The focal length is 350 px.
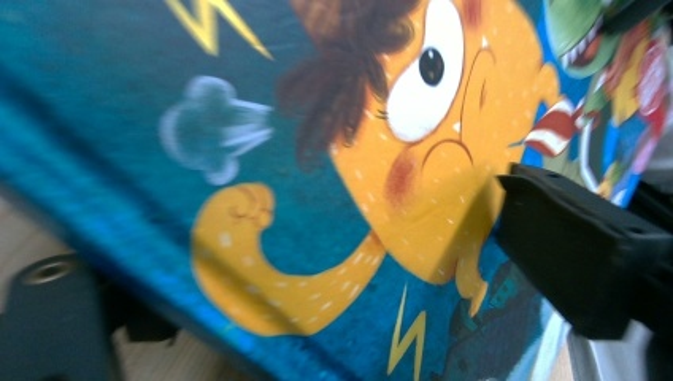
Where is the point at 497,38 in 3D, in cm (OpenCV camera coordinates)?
(4.5, -4.3, 9.6)

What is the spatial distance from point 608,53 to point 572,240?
0.380ft

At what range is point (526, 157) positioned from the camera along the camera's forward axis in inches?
4.41

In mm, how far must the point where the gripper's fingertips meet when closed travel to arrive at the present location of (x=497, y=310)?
64

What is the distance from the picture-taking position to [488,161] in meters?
0.101

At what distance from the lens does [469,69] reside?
0.302 feet

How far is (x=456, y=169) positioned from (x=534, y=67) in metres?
0.044

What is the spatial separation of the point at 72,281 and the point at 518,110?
0.393 ft

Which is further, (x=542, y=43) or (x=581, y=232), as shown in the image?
(x=542, y=43)

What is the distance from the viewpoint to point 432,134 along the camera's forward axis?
0.090 metres

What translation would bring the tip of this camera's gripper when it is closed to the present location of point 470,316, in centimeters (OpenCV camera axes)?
(3.4, 3.9, 0.1)

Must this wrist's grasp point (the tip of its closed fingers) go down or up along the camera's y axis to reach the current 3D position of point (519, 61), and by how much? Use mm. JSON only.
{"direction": "up", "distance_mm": 40}

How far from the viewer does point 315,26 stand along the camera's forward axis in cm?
7.2

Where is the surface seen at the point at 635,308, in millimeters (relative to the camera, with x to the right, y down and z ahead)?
(60, 24, 68)

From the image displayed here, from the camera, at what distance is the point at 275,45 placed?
0.076 meters

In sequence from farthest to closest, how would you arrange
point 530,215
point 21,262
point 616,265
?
point 21,262 → point 530,215 → point 616,265

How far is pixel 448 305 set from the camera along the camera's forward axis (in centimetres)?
10.4

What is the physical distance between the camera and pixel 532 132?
0.368ft

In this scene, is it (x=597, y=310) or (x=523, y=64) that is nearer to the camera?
(x=597, y=310)

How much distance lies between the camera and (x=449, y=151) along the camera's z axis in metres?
0.094

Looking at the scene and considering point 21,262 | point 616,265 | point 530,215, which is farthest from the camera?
point 21,262

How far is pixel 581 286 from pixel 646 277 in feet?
0.035

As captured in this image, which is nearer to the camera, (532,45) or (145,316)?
(145,316)

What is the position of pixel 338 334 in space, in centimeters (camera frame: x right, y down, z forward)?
(0.1, 3.5, 8.5)

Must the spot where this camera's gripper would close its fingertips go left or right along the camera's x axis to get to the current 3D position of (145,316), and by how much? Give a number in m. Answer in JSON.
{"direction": "left", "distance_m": 0.049}

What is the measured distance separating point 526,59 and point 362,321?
0.295 ft
